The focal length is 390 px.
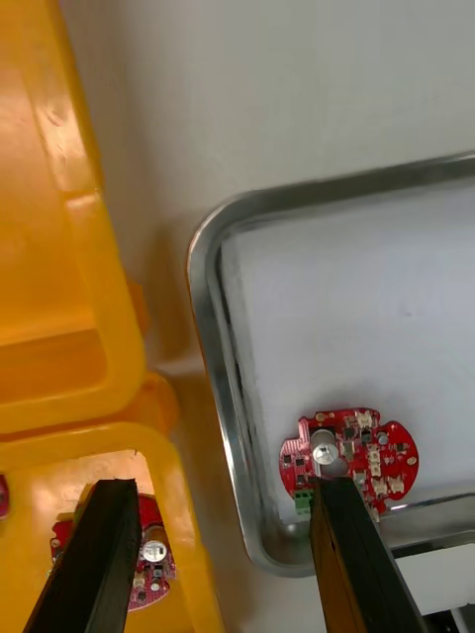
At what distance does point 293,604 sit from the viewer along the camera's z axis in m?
0.311

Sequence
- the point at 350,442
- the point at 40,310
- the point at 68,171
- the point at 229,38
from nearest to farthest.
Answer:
1. the point at 68,171
2. the point at 229,38
3. the point at 40,310
4. the point at 350,442

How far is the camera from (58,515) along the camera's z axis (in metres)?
0.264

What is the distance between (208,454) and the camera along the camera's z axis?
26.0 cm

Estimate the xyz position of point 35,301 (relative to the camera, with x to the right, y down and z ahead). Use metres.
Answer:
(-0.109, -0.003, 0.219)

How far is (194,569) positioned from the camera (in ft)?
0.668

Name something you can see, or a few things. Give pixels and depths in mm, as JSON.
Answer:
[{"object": "tray", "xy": [212, 325], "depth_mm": 204}, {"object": "board", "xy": [349, 460], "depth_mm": 254}]

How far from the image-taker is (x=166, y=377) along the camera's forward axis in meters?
0.240

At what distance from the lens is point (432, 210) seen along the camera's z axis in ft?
0.721

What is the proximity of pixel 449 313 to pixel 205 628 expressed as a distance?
23.5 centimetres

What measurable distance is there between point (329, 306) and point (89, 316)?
5.54 inches

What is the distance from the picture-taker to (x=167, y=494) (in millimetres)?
186

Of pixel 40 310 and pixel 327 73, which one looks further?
pixel 40 310

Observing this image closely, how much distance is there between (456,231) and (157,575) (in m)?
0.295

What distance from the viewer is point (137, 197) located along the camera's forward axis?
0.207 metres

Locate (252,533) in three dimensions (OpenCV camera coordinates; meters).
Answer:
(0.016, 0.148, 0.251)

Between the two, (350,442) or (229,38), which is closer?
(229,38)

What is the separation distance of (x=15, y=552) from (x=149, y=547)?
102 mm
